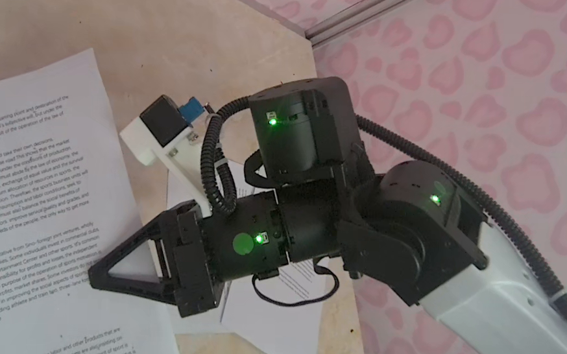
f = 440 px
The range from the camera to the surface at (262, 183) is 33.0 cm.
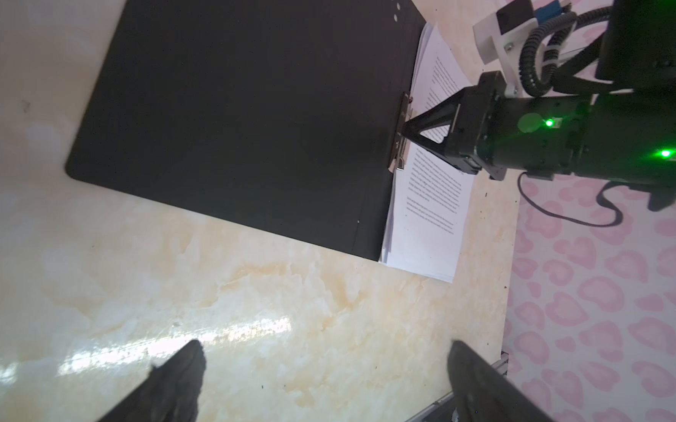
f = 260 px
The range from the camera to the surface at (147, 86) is 15.1 cm.
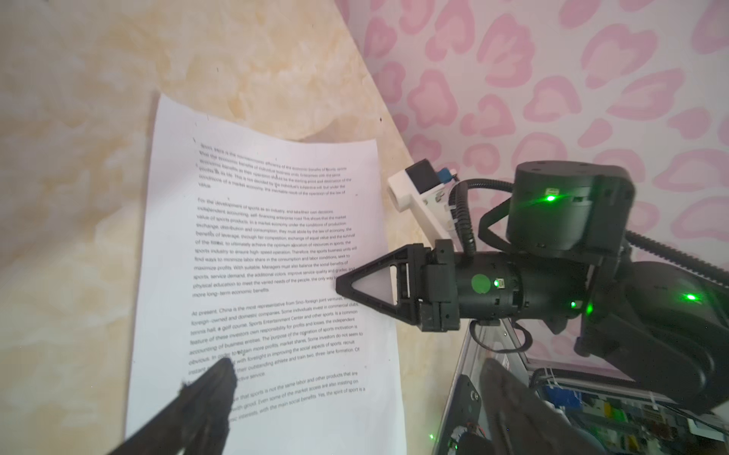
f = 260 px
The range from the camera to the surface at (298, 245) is 25.8 cm.
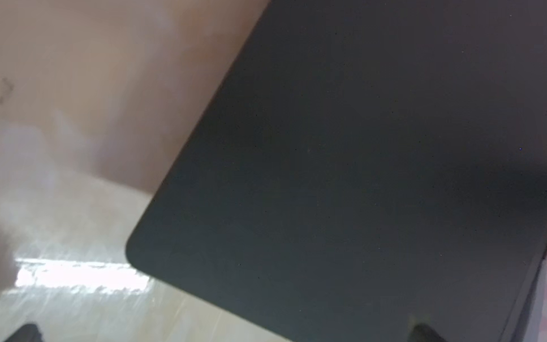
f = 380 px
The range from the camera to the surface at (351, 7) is 13.1 cm.
